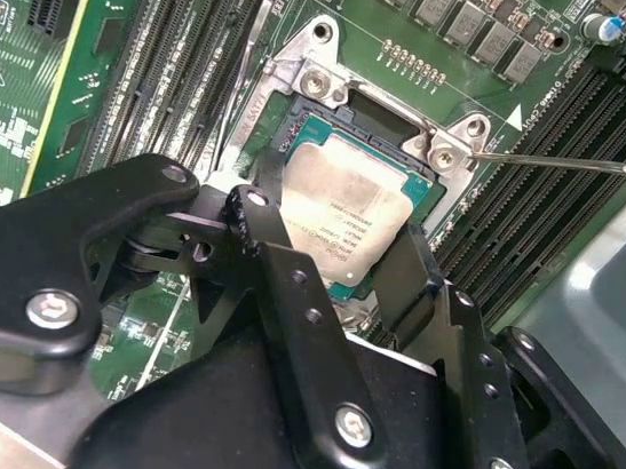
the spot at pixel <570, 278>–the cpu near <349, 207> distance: 0.09 m.
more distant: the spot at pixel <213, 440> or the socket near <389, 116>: The socket near <389, 116>.
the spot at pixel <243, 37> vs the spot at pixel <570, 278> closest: The spot at pixel <243, 37>.
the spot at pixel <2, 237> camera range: 0.07 m.
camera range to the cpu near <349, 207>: 0.14 m.
